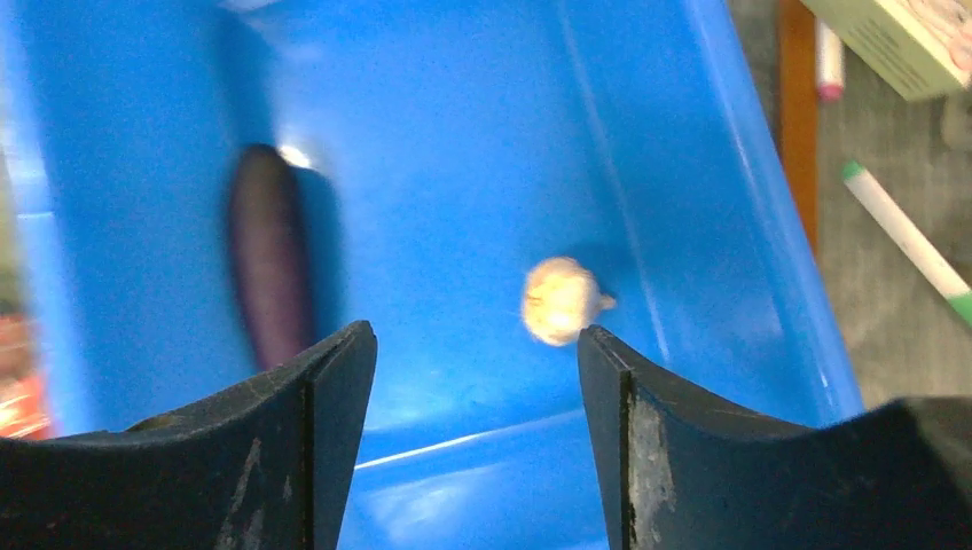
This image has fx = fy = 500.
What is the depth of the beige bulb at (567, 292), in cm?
28.0
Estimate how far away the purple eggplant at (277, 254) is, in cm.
27.7
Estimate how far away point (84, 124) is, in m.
0.223
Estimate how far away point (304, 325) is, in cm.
29.2
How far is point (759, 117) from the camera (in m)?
0.189
